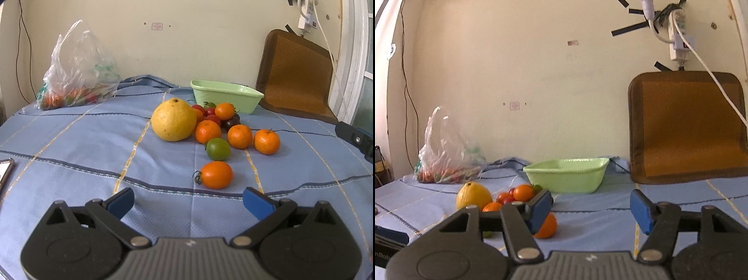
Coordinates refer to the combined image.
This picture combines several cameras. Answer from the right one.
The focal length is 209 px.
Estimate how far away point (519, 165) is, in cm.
62.9
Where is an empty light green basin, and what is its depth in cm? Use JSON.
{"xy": [566, 174], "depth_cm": 39.8}
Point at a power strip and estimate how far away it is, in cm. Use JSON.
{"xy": [678, 38], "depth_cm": 45.9}
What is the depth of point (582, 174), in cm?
39.5
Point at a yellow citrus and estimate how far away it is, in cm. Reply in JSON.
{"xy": [473, 196], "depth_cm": 28.7}
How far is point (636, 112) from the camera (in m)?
0.546
